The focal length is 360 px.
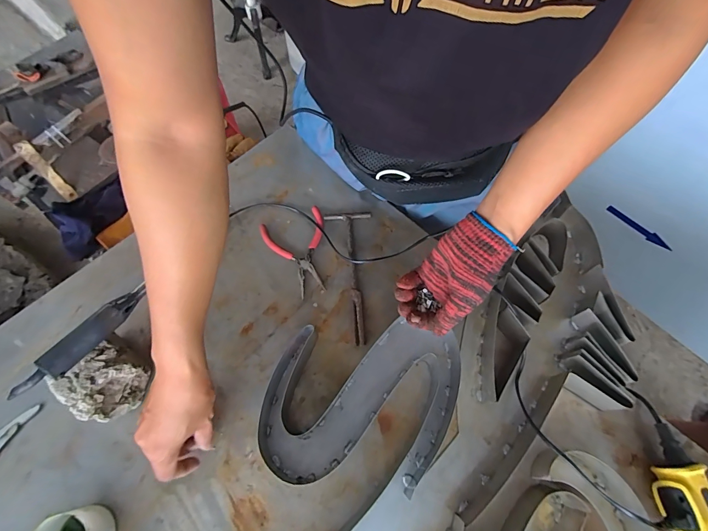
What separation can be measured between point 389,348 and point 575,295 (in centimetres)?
30.9

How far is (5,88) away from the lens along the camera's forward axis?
3.156 feet

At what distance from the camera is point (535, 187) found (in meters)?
0.365

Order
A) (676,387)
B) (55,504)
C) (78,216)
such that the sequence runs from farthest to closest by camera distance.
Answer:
(676,387), (78,216), (55,504)

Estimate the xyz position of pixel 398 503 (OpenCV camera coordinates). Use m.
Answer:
(0.055, 0.292, 0.436)

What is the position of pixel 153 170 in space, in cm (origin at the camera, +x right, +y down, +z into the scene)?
(-17.3, -8.2, 30.7)

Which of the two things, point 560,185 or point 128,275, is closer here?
point 560,185

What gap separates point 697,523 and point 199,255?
618mm

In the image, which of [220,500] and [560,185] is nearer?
[560,185]

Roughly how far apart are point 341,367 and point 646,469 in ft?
1.366

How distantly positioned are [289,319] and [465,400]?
0.275 metres

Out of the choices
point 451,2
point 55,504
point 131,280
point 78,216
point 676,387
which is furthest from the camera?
point 676,387

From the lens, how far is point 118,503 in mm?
435

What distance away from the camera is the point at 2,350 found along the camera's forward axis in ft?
1.643

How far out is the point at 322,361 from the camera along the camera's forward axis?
509 millimetres

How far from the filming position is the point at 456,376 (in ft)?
1.625

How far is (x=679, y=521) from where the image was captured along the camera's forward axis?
1.327ft

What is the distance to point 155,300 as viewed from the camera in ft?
1.184

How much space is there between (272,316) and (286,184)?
9.66 inches

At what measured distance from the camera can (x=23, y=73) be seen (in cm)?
93.6

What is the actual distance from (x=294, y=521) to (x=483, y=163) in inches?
20.17

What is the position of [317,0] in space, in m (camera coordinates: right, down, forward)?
(-0.025, -0.181, 0.244)

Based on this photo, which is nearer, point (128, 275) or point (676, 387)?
point (128, 275)
